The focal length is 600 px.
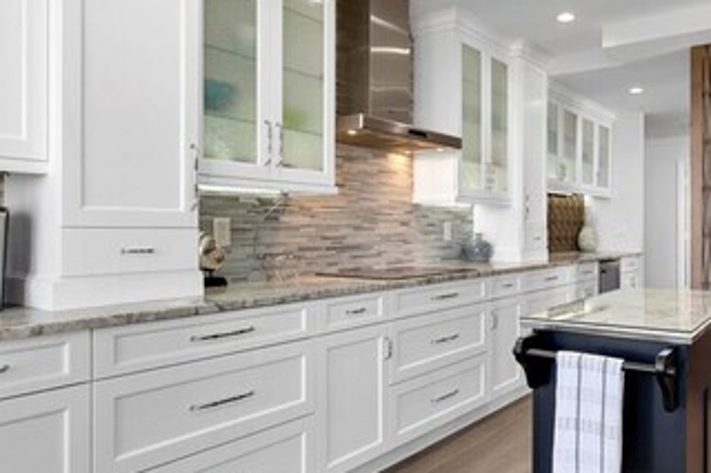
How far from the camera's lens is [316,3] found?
2.92 metres

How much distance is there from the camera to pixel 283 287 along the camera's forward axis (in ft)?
8.46

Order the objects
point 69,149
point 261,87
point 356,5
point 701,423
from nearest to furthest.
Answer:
point 701,423 → point 69,149 → point 261,87 → point 356,5

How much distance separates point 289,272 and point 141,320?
1.33m

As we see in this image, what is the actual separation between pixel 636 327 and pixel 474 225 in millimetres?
3041

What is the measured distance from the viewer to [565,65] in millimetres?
4649

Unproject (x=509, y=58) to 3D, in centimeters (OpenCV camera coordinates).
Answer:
(117, -132, 432)

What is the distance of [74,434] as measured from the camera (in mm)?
1833

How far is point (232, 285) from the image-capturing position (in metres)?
2.76

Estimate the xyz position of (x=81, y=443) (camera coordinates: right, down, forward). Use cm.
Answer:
(-74, 58, 184)

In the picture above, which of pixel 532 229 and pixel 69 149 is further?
pixel 532 229

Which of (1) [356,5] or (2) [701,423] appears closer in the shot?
(2) [701,423]

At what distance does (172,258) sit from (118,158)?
0.38 m

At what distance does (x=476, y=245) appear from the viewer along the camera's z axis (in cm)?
426

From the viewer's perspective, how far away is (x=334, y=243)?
3525mm

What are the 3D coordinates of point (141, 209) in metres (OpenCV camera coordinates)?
(-0.70, -0.09, 2.21)

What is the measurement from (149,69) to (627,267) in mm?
5135

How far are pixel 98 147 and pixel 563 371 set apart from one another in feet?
5.34

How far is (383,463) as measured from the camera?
2.90 metres

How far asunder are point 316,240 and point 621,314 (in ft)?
6.52

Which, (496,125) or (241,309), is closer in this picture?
(241,309)

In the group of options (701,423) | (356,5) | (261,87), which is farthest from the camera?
(356,5)

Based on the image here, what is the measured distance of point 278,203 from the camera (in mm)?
3208
